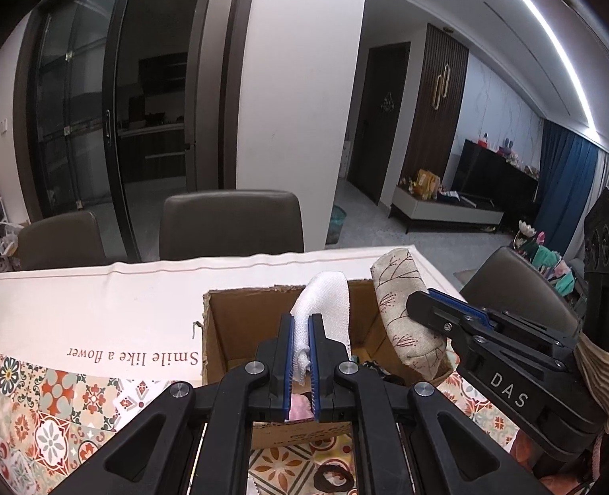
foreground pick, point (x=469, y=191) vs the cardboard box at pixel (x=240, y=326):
The cardboard box at pixel (x=240, y=326)
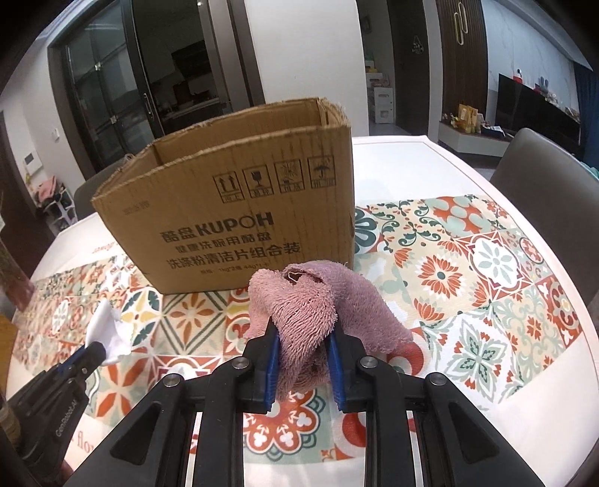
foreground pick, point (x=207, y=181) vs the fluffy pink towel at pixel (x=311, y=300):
The fluffy pink towel at pixel (x=311, y=300)
